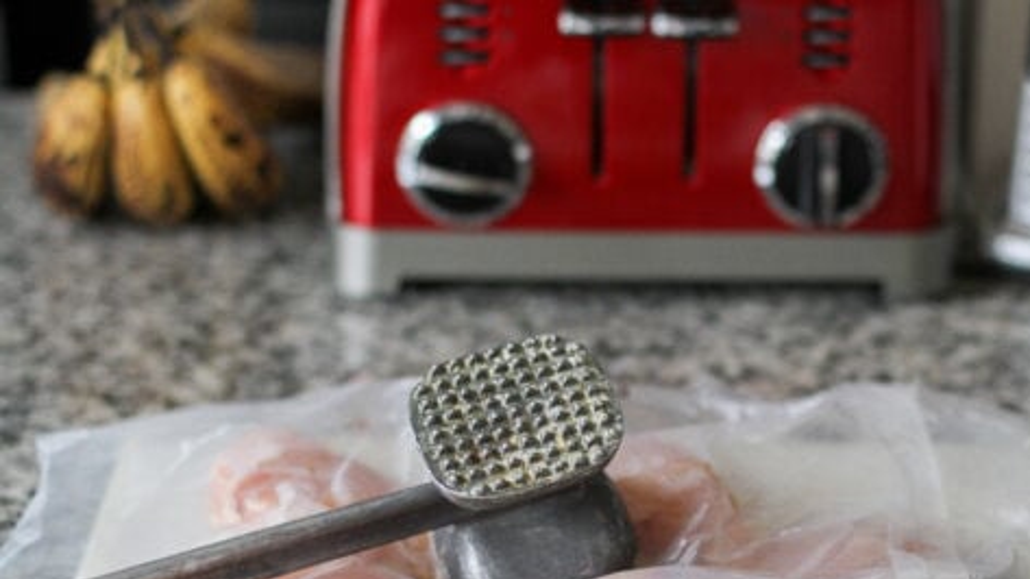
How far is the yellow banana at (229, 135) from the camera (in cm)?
146.5
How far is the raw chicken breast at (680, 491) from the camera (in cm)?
112.4
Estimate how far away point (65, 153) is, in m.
1.465
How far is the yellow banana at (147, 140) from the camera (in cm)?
145.7
